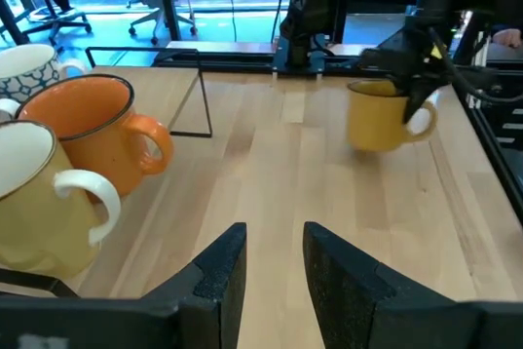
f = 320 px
Prompt: Is `depth(the blue-and-white patterned mug @ (x=23, y=68)) - depth(the handle @ (x=73, y=178))` positive or negative?
Response: positive

Prompt: Suppose the photo fades out column by column, beginning on the right. Is the handle @ (x=73, y=178) gone before the middle of the picture?
Response: no

Prompt: If this scene were split into depth-ordered layers for compositing, would the layer for the blue-and-white patterned mug @ (x=23, y=68) sit below the layer for the handle @ (x=73, y=178)?
Response: yes

Prompt: Would panning the wrist camera slightly left bring the handle @ (x=73, y=178) nearer the image centre?
Response: yes

